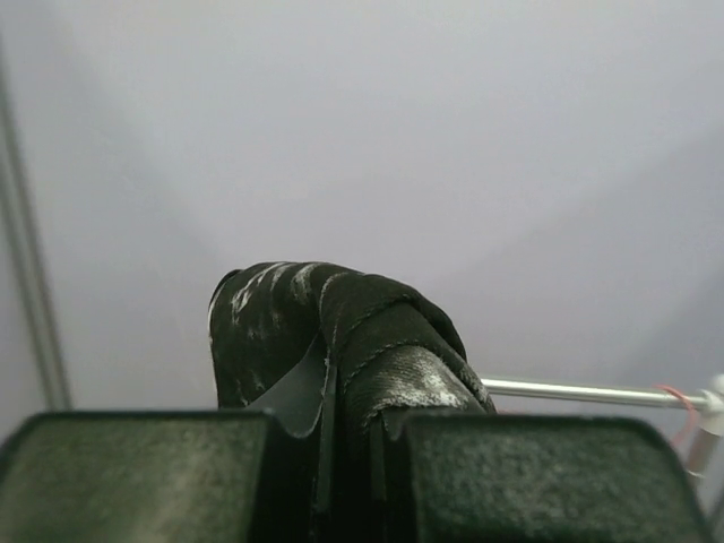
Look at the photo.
<question>For this image, determine the depth of the surface at column 393, row 149.</question>
<answer>Around 57.5 cm.</answer>
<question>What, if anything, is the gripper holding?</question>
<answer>The gripper is holding a piece of dark fabric between its two fingers.</answer>
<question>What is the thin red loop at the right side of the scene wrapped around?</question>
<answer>The thin red loop is around the metal rod, near its right end.</answer>
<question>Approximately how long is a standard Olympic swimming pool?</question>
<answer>A standard Olympic swimming pool is 50 metres long.</answer>
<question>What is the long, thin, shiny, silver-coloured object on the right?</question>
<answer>A metal rod</answer>
